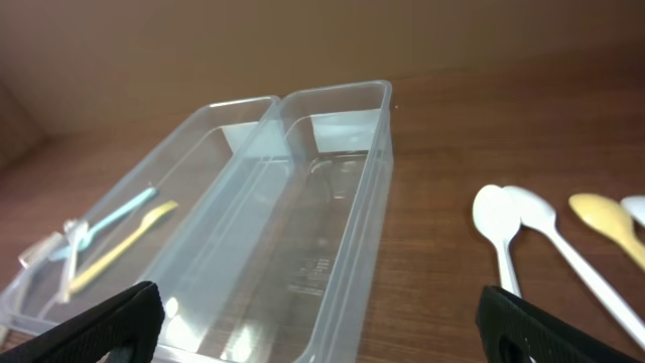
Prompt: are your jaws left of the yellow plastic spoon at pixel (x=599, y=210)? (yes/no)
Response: yes

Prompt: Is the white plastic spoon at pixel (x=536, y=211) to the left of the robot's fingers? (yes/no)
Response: no

